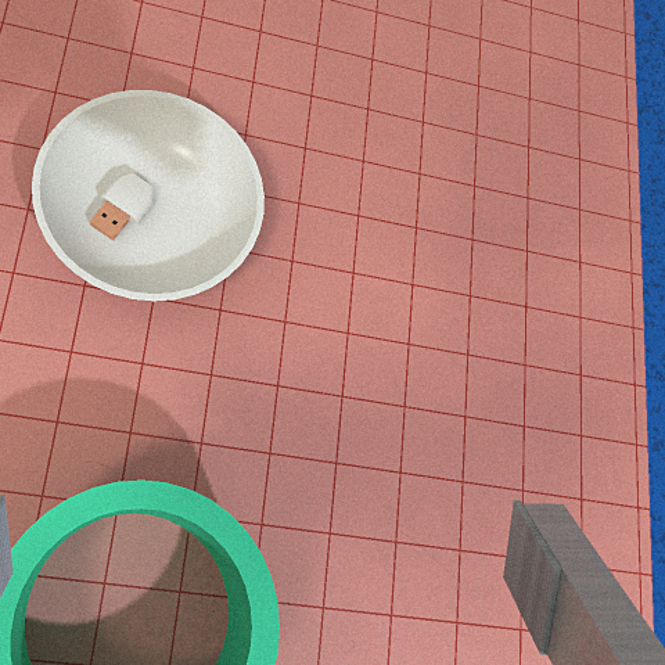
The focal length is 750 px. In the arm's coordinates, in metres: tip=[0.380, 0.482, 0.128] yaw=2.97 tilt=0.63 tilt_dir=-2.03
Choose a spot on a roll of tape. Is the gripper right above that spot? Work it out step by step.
Roll of tape: pixel (229, 556)
Spot straight below the gripper: (184, 538)
Offset right in the image ~ 0.010 m
Offset up in the image ~ -0.005 m
Image right, in the arm's axes = (cos(yaw), sin(yaw)) = (cos(2.97), sin(2.97)) = (-0.985, 0.171)
Image up, in the arm's axes = (-sin(yaw), cos(yaw)) = (-0.171, -0.985)
Move = offset right * image right + offset up * image up = 0.010 * (-0.985, 0.171) + (-0.005) * (-0.171, -0.985) = (-0.009, 0.007) m
Goal = tip + move = (0.380, 0.482) + (-0.009, 0.007) = (0.371, 0.489) m
Distance to move = sqrt((-0.009)**2 + 0.007**2) = 0.011 m
Lined up (within 0.02 m)? 0.011 < 0.02, so yes
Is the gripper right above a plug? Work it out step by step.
Plug: pixel (122, 204)
Spot straight below the gripper: (184, 538)
Offset right in the image ~ -0.033 m
Offset up in the image ~ 0.135 m
Image right, in the arm's axes = (cos(yaw), sin(yaw)) = (cos(2.97), sin(2.97)) = (-0.985, 0.171)
Image up, in the arm's axes = (-sin(yaw), cos(yaw)) = (-0.171, -0.985)
Move = offset right * image right + offset up * image up = -0.033 * (-0.985, 0.171) + 0.135 * (-0.171, -0.985) = (0.009, -0.139) m
Goal = tip + move = (0.380, 0.482) + (0.009, -0.139) = (0.389, 0.343) m
Distance to move = sqrt(0.009**2 + (-0.139)**2) = 0.139 m
Lined up (within 0.02 m)? 0.139 >= 0.02, so no
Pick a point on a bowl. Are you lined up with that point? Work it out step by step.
Bowl: pixel (186, 198)
Spot straight below the gripper: (184, 538)
Offset right in the image ~ -0.006 m
Offset up in the image ~ 0.145 m
Image right, in the arm's axes = (cos(yaw), sin(yaw)) = (cos(2.97), sin(2.97)) = (-0.985, 0.171)
Image up, in the arm's axes = (-sin(yaw), cos(yaw)) = (-0.171, -0.985)
Move = offset right * image right + offset up * image up = -0.006 * (-0.985, 0.171) + 0.145 * (-0.171, -0.985) = (-0.019, -0.144) m
Goal = tip + move = (0.380, 0.482) + (-0.019, -0.144) = (0.361, 0.338) m
Distance to move = sqrt((-0.019)**2 + (-0.144)**2) = 0.145 m
Lined up (within 0.02 m)? 0.145 >= 0.02, so no
